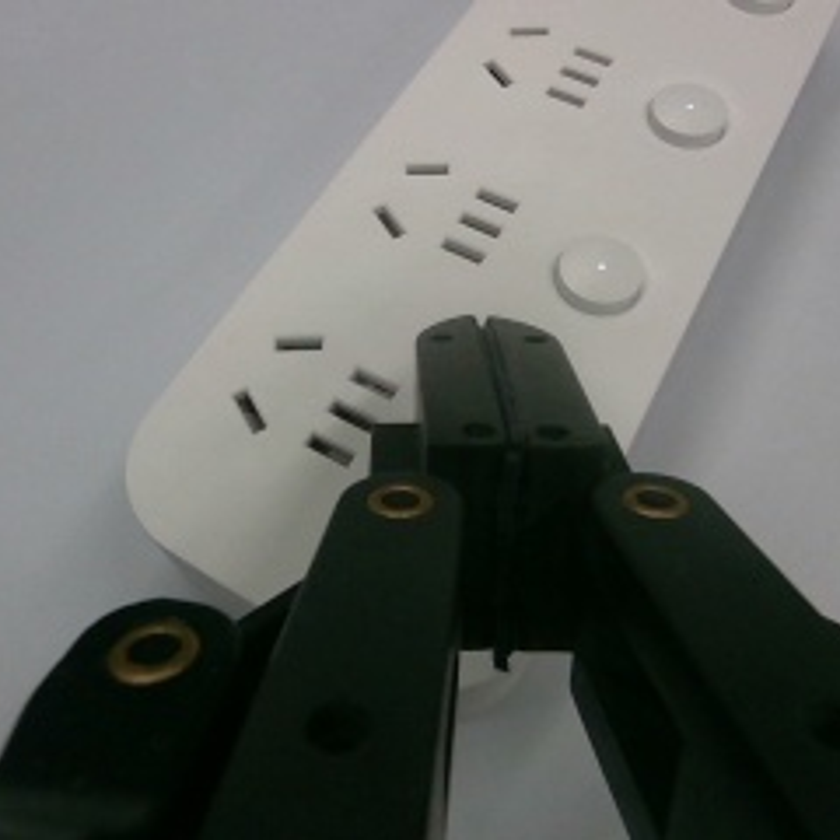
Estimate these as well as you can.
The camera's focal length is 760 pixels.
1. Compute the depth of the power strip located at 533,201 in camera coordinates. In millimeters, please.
139 millimeters.
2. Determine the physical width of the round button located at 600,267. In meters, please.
0.016 meters.
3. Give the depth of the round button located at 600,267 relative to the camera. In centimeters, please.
13.0 centimeters.
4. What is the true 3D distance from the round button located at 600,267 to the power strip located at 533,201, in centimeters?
1.9 centimeters.
